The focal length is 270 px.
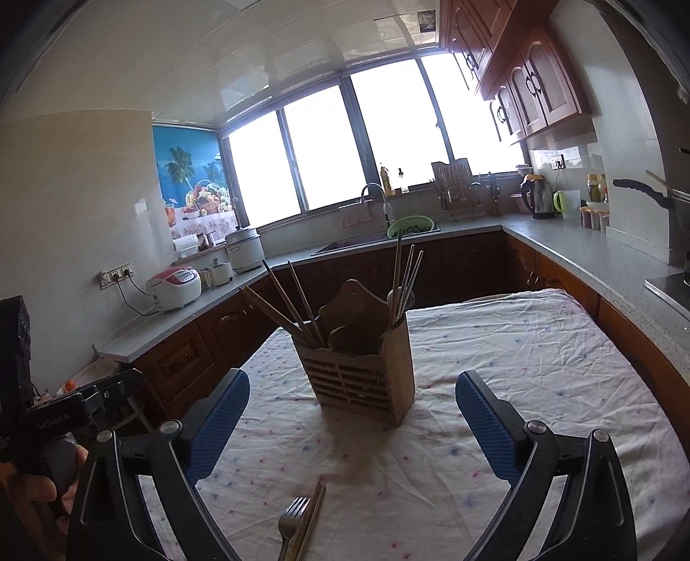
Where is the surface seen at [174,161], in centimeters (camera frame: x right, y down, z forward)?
(-144.9, -110.8, 161.3)

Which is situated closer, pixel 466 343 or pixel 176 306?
pixel 466 343

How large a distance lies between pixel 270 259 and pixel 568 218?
7.094ft

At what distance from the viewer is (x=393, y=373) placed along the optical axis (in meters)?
0.305

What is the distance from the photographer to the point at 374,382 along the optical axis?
12.27 inches

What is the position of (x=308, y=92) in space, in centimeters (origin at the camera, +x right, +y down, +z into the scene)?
(-37.4, -180.9, 183.1)

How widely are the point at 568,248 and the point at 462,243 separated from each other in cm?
71.1

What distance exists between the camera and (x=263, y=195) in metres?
2.354

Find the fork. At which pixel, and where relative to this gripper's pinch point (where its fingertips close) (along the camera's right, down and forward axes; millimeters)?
(290, 518), offset (-64, 198, 74)

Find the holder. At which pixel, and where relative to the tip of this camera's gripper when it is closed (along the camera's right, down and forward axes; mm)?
(359,373), offset (10, 59, 190)

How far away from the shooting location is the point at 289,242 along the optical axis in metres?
2.268

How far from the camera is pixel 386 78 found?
1662 millimetres

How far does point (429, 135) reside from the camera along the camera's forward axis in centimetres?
177.0

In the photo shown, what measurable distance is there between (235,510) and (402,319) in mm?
327

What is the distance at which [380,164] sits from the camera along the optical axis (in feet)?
6.474

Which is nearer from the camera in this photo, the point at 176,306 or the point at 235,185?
the point at 176,306

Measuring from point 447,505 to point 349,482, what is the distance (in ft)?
0.384

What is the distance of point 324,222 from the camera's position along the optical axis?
6.869 ft
